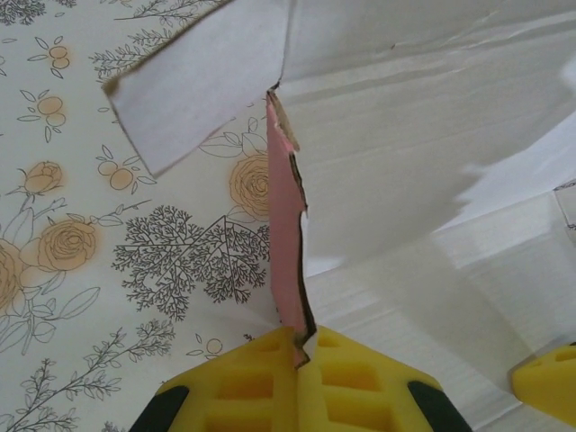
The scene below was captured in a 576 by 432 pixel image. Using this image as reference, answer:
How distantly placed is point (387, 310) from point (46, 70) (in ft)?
0.785

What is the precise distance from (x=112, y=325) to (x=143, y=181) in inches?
2.99

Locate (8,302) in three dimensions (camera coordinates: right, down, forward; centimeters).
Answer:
(-13.3, 4.1, 16.3)

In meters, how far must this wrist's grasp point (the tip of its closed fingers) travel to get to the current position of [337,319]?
0.097

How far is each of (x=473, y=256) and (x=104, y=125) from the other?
23.0 centimetres

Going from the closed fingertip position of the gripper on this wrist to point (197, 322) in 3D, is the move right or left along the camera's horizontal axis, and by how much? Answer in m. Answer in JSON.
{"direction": "left", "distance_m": 0.048}

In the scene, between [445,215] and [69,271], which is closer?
[69,271]

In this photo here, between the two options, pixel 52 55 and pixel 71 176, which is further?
pixel 52 55

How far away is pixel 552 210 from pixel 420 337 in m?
0.131

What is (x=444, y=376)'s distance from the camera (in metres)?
0.186

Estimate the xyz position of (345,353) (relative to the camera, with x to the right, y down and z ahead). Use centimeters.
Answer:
(1.2, 2.9, 7.5)

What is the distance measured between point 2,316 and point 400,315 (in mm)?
197

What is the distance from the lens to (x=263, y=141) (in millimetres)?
210

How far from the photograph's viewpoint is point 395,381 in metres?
0.064

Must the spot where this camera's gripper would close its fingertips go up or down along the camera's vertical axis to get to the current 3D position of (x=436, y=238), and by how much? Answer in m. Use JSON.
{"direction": "up", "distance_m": 0.021}

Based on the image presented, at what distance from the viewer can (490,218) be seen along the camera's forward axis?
0.726ft

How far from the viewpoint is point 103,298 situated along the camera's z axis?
171mm

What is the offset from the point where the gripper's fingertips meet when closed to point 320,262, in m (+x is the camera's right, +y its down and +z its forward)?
(0.014, -0.011, 0.088)

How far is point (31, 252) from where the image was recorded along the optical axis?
0.564ft

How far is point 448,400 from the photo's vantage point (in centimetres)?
5.9

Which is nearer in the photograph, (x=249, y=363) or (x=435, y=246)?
(x=249, y=363)

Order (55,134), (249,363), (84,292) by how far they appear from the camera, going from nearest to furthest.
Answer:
(249,363)
(84,292)
(55,134)

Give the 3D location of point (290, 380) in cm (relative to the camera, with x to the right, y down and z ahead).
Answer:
(0.0, 3.1, 6.6)

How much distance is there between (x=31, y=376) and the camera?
156 mm

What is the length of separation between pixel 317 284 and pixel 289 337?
4.19 inches

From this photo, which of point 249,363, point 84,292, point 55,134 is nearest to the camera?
point 249,363

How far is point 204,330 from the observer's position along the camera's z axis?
174mm
